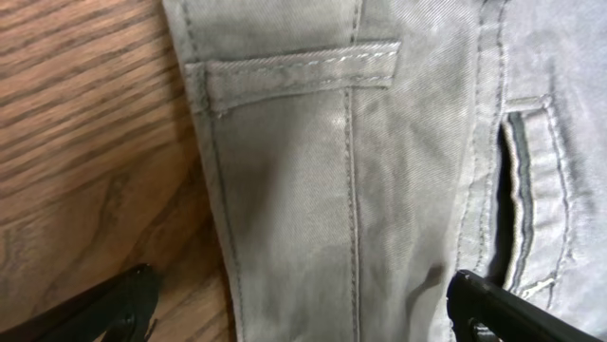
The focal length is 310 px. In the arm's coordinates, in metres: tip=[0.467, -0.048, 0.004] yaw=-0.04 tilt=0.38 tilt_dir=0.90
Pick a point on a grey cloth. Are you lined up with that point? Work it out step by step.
Grey cloth: pixel (357, 95)
Where the gripper would land: (295, 265)
Offset right in the picture ≈ 0.020 m
Offset up in the picture ≈ 0.058 m
Picture right, in the arm's axes = (cos(yaw), sin(yaw)) = (cos(-0.04), sin(-0.04)) = (0.999, -0.040)
Picture up, in the arm's axes = (-sin(yaw), cos(yaw)) = (0.040, 0.999)
Move = offset right × picture right + offset up × picture up = 0.020 × (0.999, -0.040) + 0.058 × (0.040, 0.999) = (0.022, 0.057) m
Target = tip + move = (0.467, -0.048) + (0.022, 0.057) = (0.489, 0.009) m
Length of the move = √(0.022² + 0.057²) = 0.061 m
Lined up (within 0.02 m)? 0.061 ≥ 0.02, so no
